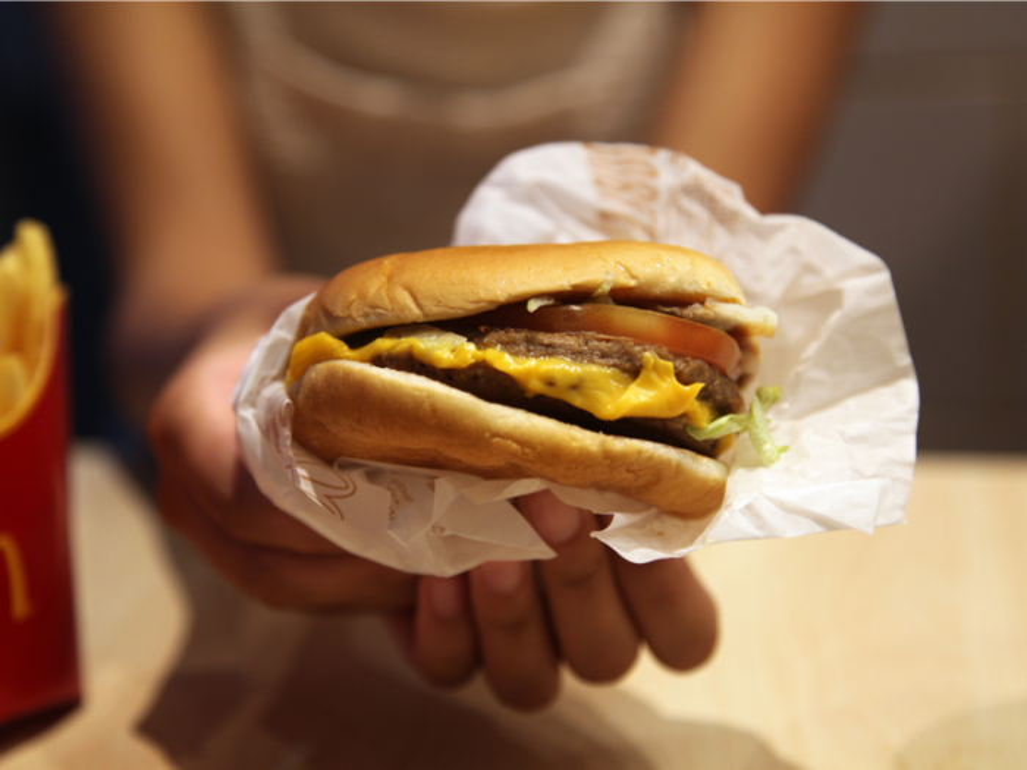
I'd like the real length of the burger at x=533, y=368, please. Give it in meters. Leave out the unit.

0.103

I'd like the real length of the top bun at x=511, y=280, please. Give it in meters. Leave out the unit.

0.092

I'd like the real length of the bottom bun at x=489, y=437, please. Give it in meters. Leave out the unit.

0.095

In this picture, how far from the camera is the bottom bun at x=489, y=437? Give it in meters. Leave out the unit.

0.213

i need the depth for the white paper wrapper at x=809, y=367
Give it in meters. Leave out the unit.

0.279

